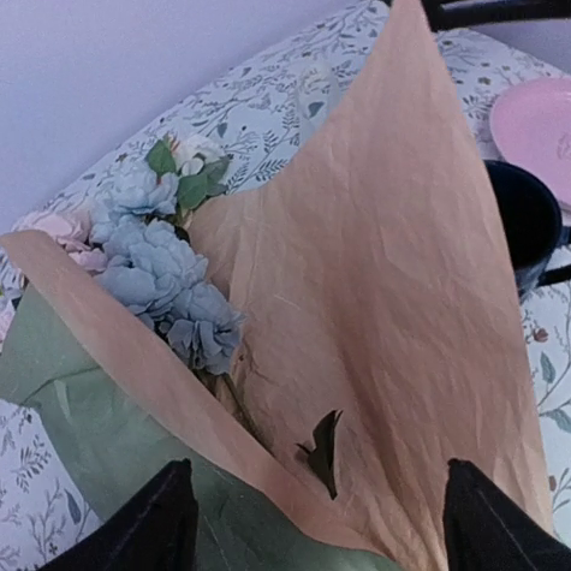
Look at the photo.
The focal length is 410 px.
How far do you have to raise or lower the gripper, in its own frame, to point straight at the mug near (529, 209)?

2.1 cm up

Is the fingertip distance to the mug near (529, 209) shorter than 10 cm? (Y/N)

N

